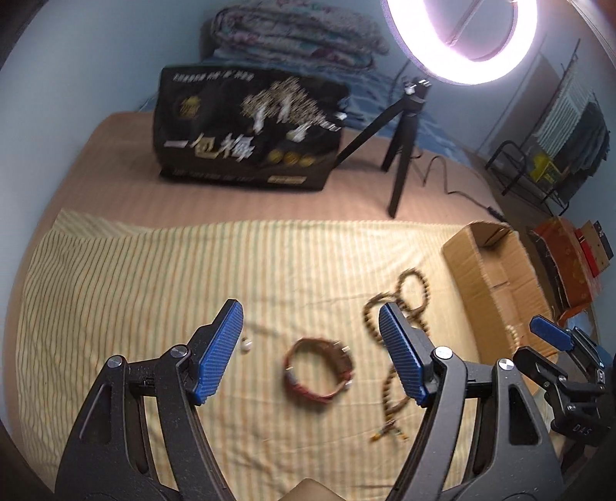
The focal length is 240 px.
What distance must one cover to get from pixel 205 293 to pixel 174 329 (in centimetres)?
4.6

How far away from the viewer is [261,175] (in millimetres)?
283

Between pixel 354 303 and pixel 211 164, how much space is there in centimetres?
23.0

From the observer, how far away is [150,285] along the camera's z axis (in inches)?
7.54

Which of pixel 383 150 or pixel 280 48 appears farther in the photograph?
pixel 280 48

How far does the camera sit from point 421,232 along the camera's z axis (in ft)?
1.062

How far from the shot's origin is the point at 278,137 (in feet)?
0.848

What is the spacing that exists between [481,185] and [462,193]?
166 mm

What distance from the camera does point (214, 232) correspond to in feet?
0.793

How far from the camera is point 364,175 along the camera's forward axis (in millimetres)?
379

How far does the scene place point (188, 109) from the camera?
21.5 cm

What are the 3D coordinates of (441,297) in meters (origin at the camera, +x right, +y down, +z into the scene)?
(0.170, 0.069, 0.266)

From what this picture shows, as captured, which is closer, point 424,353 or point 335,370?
point 424,353

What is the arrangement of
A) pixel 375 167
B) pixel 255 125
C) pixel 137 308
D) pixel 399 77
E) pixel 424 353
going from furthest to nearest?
pixel 399 77 → pixel 375 167 → pixel 255 125 → pixel 137 308 → pixel 424 353

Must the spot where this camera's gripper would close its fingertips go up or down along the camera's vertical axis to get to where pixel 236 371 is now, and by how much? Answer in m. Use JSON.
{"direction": "down", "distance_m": 0.074}

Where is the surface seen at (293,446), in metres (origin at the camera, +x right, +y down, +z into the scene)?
(-0.013, 0.171, 0.145)

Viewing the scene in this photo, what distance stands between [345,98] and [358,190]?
5.70 inches

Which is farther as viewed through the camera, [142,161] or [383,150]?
[383,150]

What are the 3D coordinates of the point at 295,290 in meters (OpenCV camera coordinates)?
(-0.013, 0.046, 0.232)

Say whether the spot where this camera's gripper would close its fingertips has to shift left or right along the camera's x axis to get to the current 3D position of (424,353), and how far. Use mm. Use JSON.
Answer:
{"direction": "right", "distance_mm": 41}

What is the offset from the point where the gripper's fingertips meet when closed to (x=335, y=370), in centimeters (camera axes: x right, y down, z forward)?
(2.5, 8.1, 6.3)

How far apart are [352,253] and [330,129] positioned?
0.496 ft

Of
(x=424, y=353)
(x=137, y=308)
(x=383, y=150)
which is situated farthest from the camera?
(x=383, y=150)

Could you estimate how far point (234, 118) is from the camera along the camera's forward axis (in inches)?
9.25

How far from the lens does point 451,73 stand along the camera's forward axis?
0.194 meters

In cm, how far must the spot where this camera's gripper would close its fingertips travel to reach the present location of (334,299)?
11.0

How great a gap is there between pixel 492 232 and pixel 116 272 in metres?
0.528
